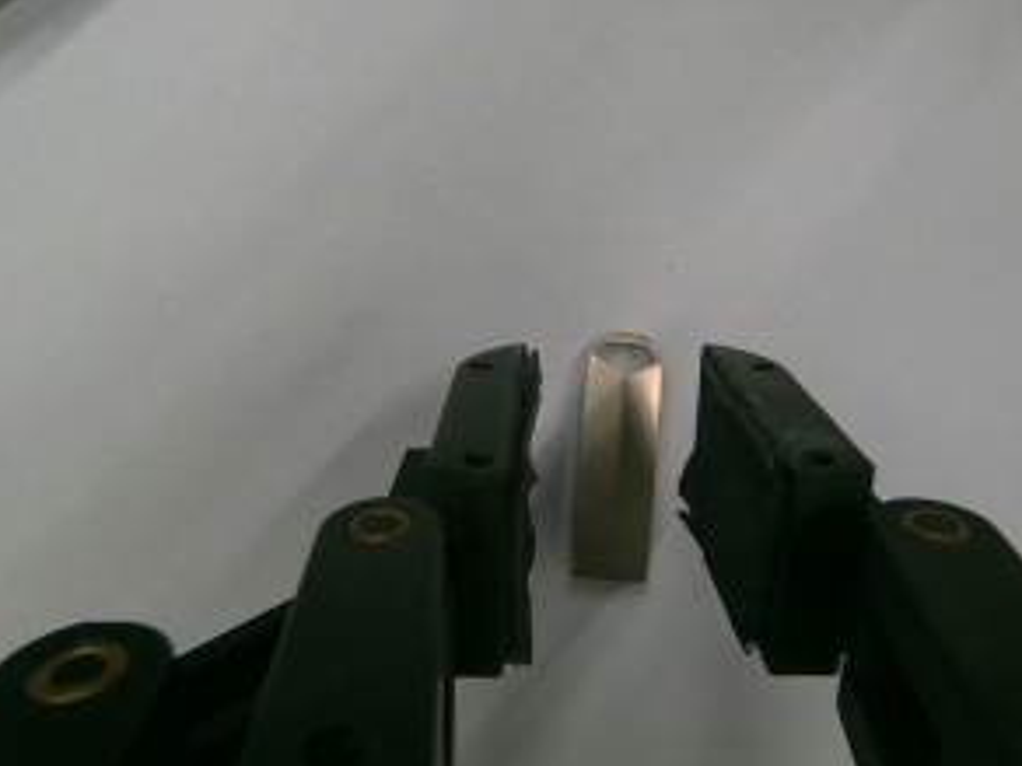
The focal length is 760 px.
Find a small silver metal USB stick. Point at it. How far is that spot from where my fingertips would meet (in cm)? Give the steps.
Where the fingertips would meet: at (631, 426), depth ≈ 11.2 cm
Small silver metal USB stick: at (617, 456), depth ≈ 11.8 cm
Ahead = object depth - fingertip depth = 11.8 - 11.2 = 0.6 cm
Right of the fingertips ≈ -0.2 cm
Down from the fingertips ≈ 0.5 cm
Straight-line distance = √(ahead² + right² + down²) = √(0.6² + (-0.2)² + 0.5²) = 0.8 cm
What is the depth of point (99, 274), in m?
0.119
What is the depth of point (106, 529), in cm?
11.3
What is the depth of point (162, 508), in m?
0.115
